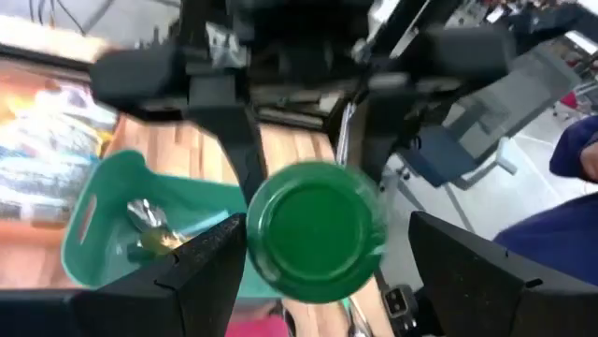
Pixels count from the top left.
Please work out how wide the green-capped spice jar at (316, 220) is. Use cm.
Close to 4.2cm.
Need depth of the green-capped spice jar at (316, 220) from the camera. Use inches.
It's roughly 3.5in from the lens.
